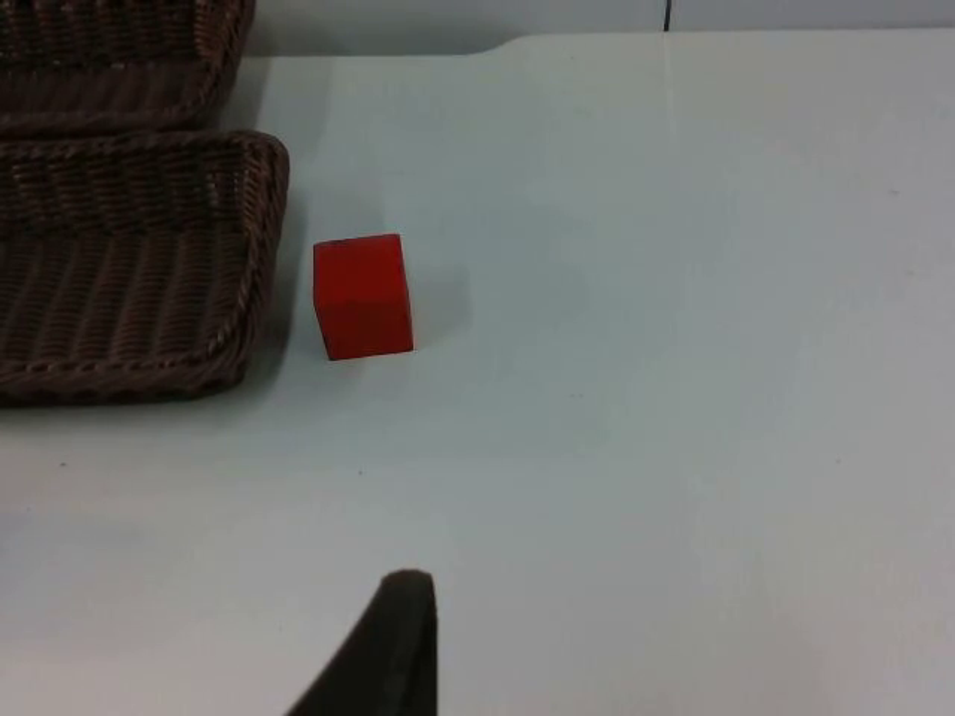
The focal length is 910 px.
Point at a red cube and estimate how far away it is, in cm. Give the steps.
Pixel: (363, 309)
Endpoints: (354, 240), (368, 355)
Apparent size = √((368 − 354)² + (355 − 240)²) = 116 px
True size ≈ 6.5 cm
Distance from the camera = focal length × true size / apparent size = 910 × 6.5 / 116 = 51.0 cm
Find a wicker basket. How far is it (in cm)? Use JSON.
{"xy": [141, 239], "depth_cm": 57.5}
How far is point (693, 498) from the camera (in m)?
0.448
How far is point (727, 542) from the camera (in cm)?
43.2
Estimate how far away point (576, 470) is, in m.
0.462
